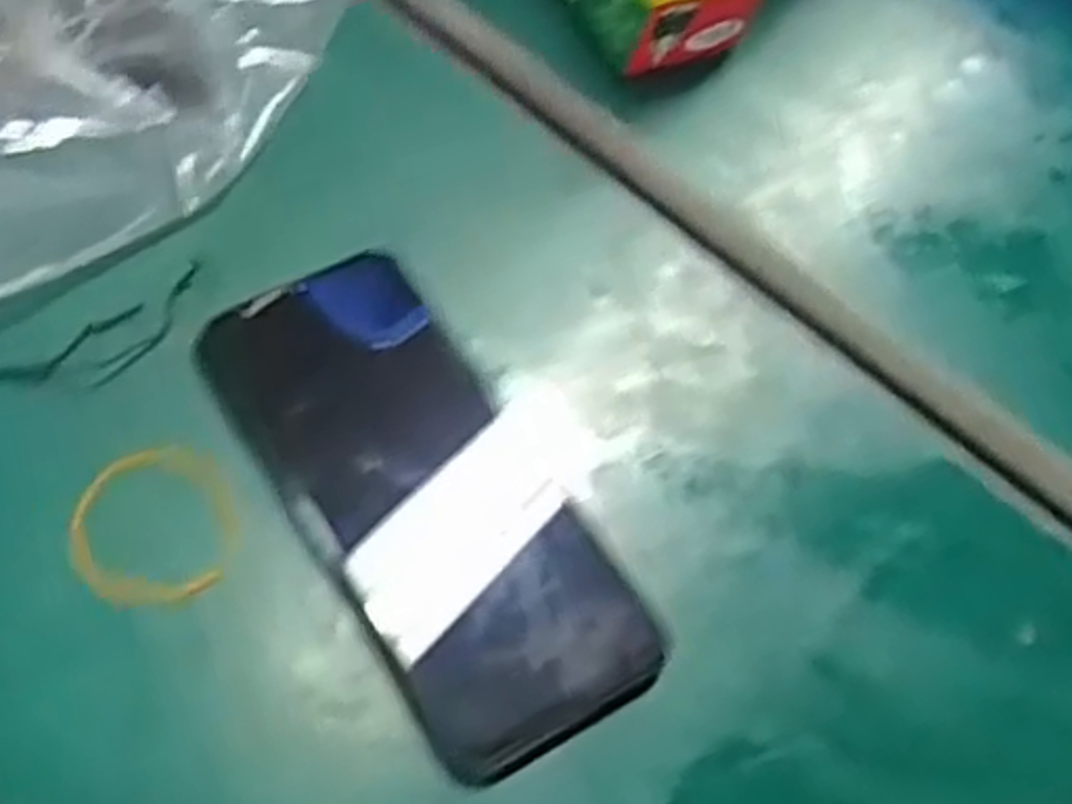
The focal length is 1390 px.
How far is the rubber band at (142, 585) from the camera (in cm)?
39.7
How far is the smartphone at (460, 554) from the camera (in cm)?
40.6
